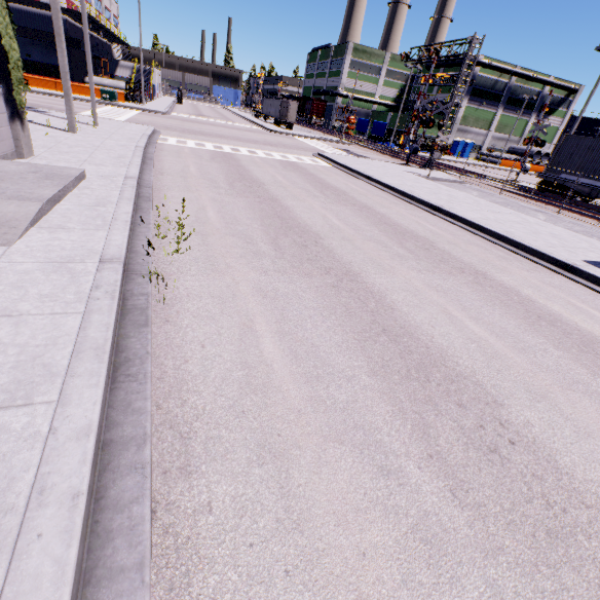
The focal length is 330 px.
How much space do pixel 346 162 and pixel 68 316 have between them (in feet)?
69.5

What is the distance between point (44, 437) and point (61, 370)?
748 mm

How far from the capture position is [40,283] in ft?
13.7

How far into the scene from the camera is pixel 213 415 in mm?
3286

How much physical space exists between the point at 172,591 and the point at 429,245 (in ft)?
31.3

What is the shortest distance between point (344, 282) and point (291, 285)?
3.83 ft

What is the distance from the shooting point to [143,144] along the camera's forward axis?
14325mm

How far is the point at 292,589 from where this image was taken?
2248 mm

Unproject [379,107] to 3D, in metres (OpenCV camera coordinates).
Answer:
(16.49, -40.20, 68.15)

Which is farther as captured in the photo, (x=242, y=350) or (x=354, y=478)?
(x=242, y=350)

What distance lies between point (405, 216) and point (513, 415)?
9.51 meters

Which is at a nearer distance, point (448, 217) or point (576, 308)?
point (576, 308)

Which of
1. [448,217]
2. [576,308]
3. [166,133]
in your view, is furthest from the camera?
[166,133]

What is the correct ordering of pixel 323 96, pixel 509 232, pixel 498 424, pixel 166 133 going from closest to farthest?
1. pixel 498 424
2. pixel 509 232
3. pixel 166 133
4. pixel 323 96

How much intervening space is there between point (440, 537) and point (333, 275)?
15.2 feet

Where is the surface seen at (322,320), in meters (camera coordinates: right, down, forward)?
(0.34, 0.31, 5.17)

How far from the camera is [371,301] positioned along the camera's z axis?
19.7 ft

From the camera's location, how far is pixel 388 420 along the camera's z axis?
12.1 feet

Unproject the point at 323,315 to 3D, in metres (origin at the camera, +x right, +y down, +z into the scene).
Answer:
(0.36, 0.25, 5.28)

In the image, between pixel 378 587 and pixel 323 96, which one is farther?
pixel 323 96

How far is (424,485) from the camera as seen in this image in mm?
3097

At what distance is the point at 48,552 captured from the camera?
1.92 metres

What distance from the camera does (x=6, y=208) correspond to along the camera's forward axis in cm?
553
